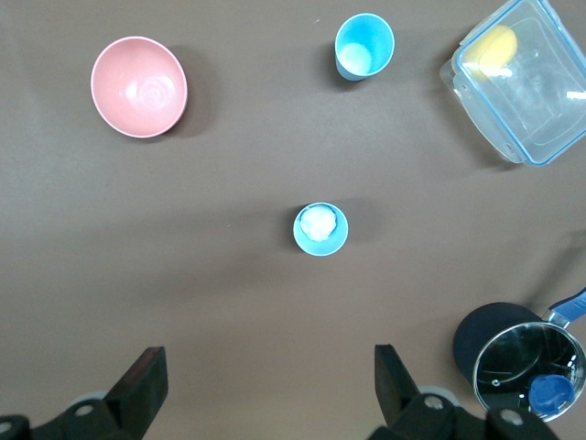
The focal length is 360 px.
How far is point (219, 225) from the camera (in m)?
0.583
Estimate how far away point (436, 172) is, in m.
0.564
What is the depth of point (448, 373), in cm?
62.3
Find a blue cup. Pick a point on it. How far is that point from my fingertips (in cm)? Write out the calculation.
Where the fingertips would meet: at (271, 350), depth ≈ 16.4 cm
Blue cup: at (364, 38), depth ≈ 51.1 cm
Ahead = object depth - fingertip depth = 51.1 - 16.4 = 34.7 cm
Right of the fingertips ≈ 11.2 cm
Down from the fingertips ≈ -32.5 cm
Total distance = sqrt(ahead^2 + right^2 + down^2) = sqrt(34.7^2 + 11.2^2 + (-32.5)^2) = 48.8 cm
